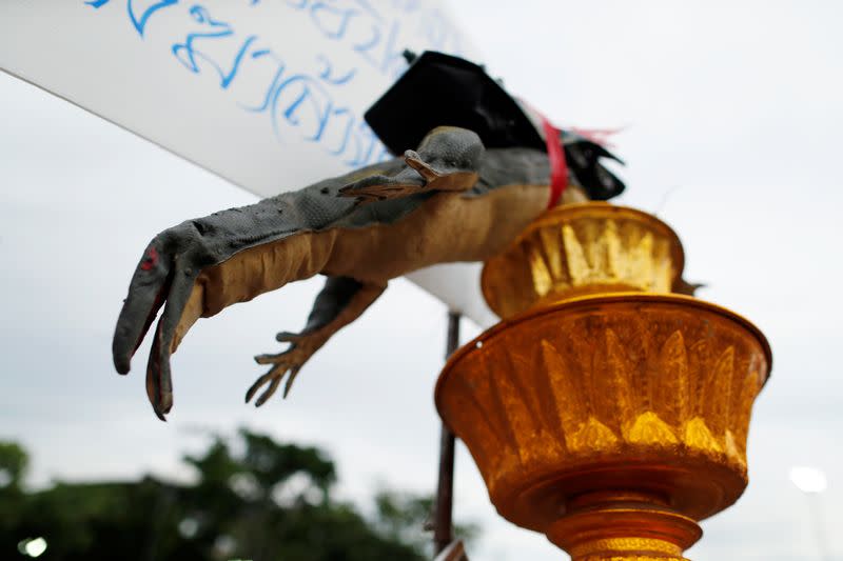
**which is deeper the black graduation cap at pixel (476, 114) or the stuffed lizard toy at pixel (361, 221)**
black graduation cap

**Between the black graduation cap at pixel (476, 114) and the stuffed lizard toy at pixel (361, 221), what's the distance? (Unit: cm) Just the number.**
18.5

